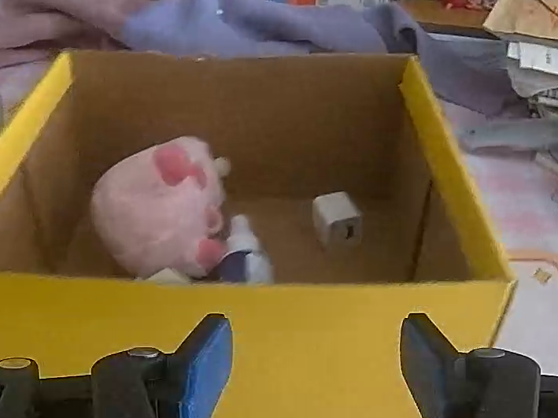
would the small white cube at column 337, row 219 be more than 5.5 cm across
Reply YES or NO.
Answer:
NO.
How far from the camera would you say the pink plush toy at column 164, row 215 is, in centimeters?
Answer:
~32.7 cm.
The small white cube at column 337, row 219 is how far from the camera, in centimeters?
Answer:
~38.3 cm.
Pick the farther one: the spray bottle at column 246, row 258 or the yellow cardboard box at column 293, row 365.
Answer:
The spray bottle.
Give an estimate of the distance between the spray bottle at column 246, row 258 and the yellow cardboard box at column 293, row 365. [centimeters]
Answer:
~11.4 cm.
